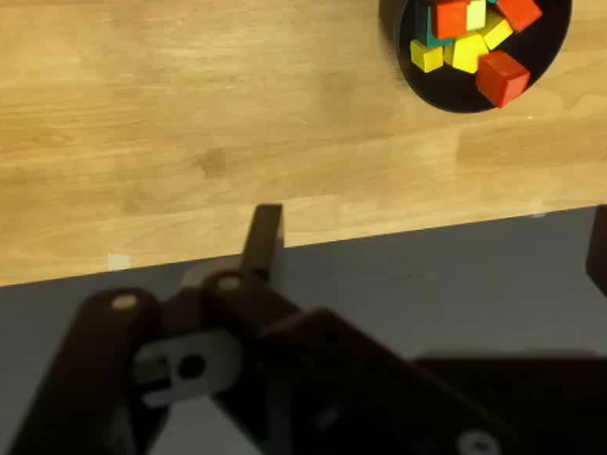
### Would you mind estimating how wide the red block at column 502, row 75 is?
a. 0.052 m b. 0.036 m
a

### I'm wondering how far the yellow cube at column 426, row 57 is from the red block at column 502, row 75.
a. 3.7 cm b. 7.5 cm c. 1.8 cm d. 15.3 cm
b

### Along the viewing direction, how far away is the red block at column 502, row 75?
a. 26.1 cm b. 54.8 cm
b

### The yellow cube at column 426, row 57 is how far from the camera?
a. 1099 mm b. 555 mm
b

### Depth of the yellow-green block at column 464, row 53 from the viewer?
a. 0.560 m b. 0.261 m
a

